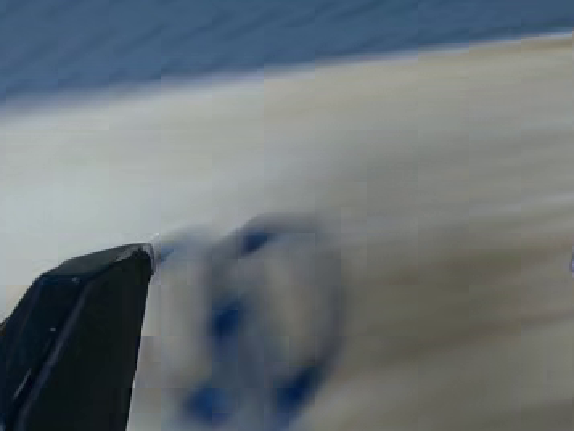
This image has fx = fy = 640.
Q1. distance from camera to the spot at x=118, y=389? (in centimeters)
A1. 8.8 cm

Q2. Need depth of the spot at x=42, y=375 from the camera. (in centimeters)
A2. 6.7 cm

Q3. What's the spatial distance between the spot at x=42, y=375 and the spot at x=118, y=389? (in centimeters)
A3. 2.2 cm

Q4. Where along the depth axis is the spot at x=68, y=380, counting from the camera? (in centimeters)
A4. 7.2 cm

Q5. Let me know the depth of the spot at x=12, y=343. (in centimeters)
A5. 7.1 cm

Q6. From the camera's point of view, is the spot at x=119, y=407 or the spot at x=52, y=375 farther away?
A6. the spot at x=119, y=407

